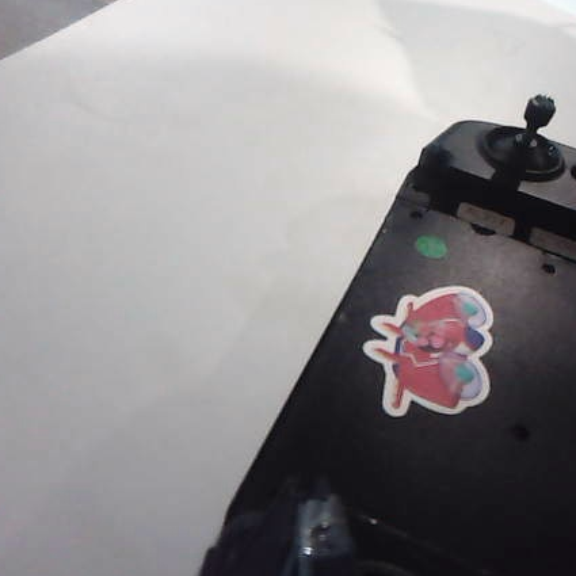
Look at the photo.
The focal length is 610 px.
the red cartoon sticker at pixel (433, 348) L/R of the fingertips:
right
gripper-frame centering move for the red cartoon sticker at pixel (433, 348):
right by 1.1 inches and down by 0.9 inches
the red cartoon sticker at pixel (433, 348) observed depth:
6.6 inches
